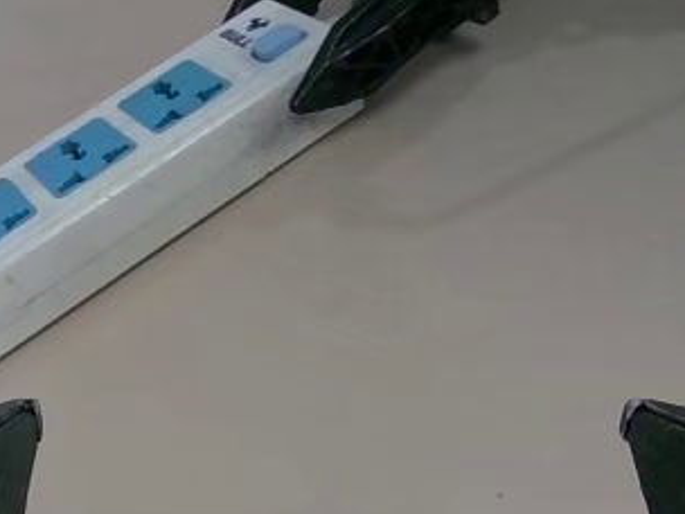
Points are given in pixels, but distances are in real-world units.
### How far is the point at column 179, row 181 from the point at column 21, row 479?
Around 9.2 inches

### which is nearer, the point at column 634, row 318 or the point at column 21, row 479
The point at column 21, row 479

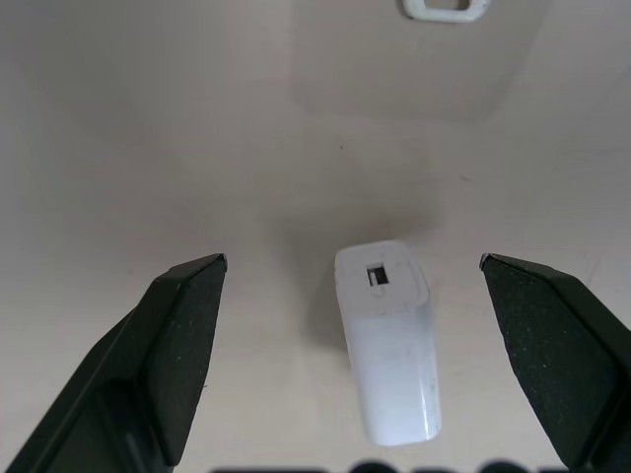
### How far is the point at column 427, row 231 from the point at column 436, row 48?
Around 2.2 inches

### which is nearer, the point at column 427, row 231 or the point at column 582, row 291
The point at column 582, row 291

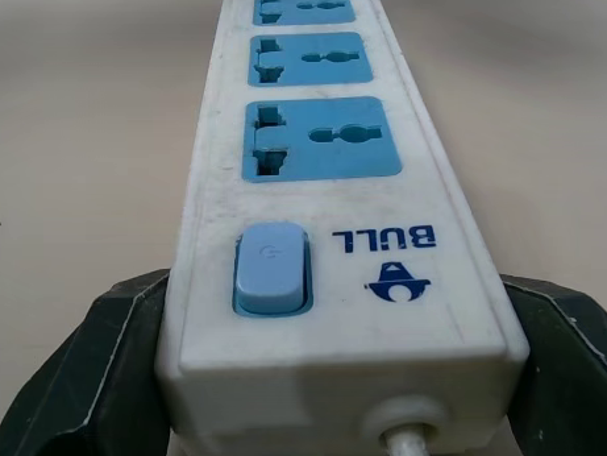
### How far is the point at column 254, row 378 from the point at column 394, row 152?
Around 2.2 inches

### which is nearer, the point at column 324, row 23 or the point at column 501, row 349
The point at column 501, row 349

